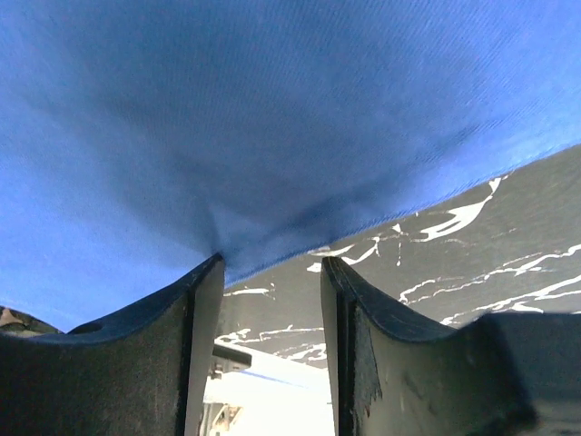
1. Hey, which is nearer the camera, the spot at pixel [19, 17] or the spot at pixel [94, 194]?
The spot at pixel [19, 17].
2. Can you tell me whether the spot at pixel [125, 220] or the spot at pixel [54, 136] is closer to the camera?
The spot at pixel [54, 136].
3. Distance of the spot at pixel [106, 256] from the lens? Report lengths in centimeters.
15.3 cm.
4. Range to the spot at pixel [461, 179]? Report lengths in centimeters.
10.3 cm.
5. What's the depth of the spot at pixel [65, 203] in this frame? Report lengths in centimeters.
12.3 cm.
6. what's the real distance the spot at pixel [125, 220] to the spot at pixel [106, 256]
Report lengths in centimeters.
3.4 cm.
